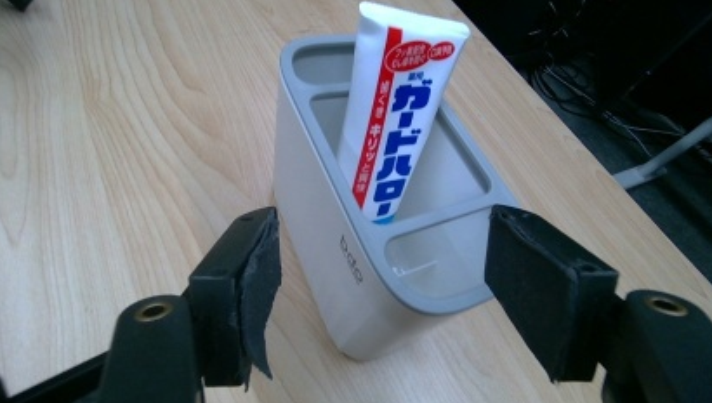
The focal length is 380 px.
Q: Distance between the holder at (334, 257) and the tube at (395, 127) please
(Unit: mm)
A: 67 mm
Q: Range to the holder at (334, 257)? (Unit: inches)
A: 6.8 in
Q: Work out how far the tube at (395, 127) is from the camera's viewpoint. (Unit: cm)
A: 17.9 cm
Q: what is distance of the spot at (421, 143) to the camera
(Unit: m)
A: 0.190 m
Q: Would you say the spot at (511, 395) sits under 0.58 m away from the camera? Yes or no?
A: yes
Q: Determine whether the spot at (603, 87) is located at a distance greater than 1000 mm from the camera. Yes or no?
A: yes
